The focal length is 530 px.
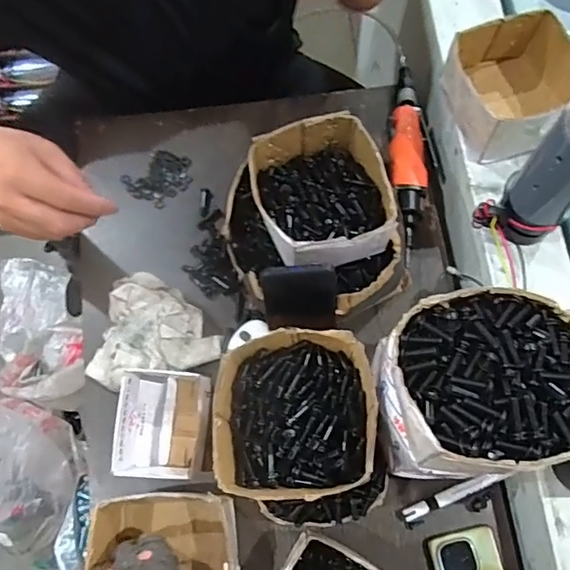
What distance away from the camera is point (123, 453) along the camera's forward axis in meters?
0.623

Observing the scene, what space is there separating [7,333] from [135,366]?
818 mm

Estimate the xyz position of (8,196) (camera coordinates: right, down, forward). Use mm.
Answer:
(-255, -80, 519)

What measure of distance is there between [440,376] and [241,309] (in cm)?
33.8

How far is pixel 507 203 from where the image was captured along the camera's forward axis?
611 mm

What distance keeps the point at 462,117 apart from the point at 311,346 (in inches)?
13.86

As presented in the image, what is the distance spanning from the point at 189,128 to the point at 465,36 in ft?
1.279

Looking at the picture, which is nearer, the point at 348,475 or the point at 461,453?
the point at 461,453

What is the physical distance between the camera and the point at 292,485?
51.1cm

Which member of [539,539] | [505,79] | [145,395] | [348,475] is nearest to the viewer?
[348,475]

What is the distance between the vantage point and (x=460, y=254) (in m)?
0.726

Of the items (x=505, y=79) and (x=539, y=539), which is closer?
(x=539, y=539)

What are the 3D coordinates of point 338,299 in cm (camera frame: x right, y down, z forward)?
(6.3, 1.8, 61.9)

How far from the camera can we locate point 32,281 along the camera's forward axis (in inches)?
54.48

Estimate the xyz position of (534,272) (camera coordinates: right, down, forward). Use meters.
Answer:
(0.302, -0.015, 0.630)

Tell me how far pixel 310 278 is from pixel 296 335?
0.216 ft

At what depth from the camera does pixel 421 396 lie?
41.0cm

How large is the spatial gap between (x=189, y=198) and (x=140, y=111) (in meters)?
0.170

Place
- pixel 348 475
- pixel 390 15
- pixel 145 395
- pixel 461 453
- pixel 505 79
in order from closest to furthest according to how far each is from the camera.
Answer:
pixel 461 453 → pixel 348 475 → pixel 145 395 → pixel 505 79 → pixel 390 15

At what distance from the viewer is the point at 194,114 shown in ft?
2.676

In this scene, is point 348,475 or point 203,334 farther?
point 203,334

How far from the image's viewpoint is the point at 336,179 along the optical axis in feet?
2.084

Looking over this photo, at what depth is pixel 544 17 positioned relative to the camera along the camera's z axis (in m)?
0.652
